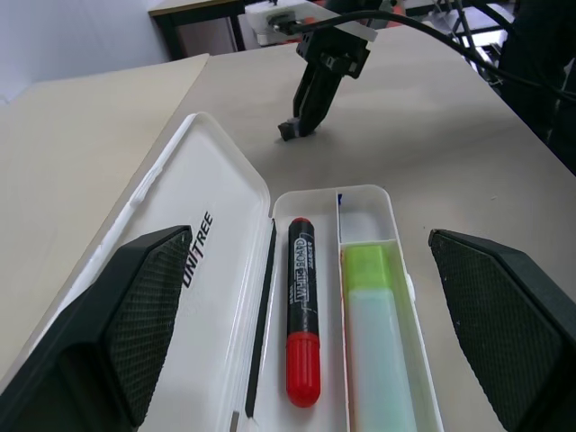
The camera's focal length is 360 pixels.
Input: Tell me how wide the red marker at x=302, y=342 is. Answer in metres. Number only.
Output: 0.016
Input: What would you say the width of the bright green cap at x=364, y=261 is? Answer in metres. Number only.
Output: 0.026
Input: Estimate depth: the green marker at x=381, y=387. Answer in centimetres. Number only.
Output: 16.6
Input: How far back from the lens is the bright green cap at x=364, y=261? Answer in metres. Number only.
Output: 0.220
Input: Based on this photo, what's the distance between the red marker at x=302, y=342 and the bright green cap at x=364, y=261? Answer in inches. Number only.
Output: 2.6
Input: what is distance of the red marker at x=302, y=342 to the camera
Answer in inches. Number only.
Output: 7.1
